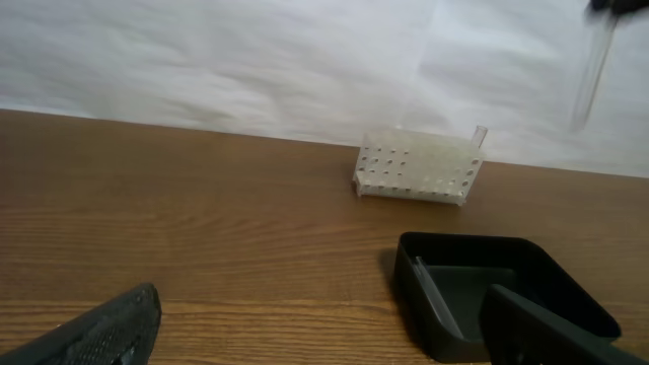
how much to nudge the hand left or right for the black tray at pixel (449, 265)
Answer:
right 0.149m
Tell me how much farther the gripper must advance to line up with the black tray at pixel (449, 265).
Answer:
approximately 0.237m
